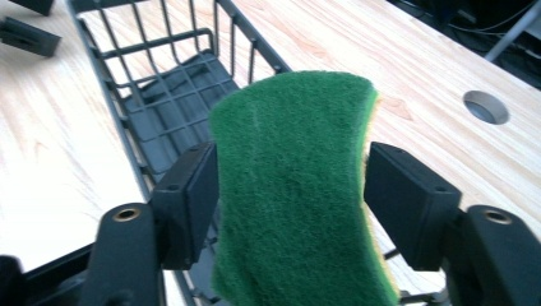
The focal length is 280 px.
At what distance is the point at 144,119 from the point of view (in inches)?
8.55

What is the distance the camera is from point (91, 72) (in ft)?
0.895

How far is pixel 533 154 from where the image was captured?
27.3cm

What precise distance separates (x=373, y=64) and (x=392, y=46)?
0.051 meters

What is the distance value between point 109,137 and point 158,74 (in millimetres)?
69

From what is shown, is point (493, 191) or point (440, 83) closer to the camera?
point (493, 191)

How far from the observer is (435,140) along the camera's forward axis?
0.885 feet

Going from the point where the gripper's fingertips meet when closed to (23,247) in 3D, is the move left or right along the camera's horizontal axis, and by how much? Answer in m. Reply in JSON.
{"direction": "left", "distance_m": 0.171}

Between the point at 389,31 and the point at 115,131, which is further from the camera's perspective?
the point at 389,31

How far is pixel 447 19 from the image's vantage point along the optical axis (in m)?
1.274

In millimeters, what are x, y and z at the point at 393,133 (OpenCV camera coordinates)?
(120, -19, 269)

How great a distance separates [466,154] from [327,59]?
6.83 inches

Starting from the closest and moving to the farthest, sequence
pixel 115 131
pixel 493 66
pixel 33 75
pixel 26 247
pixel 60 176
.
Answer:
pixel 26 247 → pixel 60 176 → pixel 115 131 → pixel 33 75 → pixel 493 66

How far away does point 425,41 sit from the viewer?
36.1cm

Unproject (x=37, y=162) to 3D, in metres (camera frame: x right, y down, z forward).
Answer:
(-0.180, 0.008, 0.213)

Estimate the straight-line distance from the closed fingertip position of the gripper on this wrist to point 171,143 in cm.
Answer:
12.8

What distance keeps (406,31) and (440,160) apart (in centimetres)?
20.5

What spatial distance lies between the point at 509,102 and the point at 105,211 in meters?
0.420

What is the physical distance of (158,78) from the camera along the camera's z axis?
224mm

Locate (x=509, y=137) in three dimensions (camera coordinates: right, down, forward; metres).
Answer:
(0.247, -0.016, 0.283)

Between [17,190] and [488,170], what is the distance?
39.2 cm

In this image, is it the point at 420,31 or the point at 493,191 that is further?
the point at 420,31

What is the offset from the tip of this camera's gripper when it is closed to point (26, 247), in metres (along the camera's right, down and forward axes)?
(-0.170, 0.056, 0.070)

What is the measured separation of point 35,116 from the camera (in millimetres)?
236

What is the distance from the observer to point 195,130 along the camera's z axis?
0.704 feet

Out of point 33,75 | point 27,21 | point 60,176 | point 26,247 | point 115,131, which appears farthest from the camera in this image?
point 27,21

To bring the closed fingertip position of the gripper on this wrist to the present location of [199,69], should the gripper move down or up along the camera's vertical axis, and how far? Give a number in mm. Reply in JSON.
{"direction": "up", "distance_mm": 77}
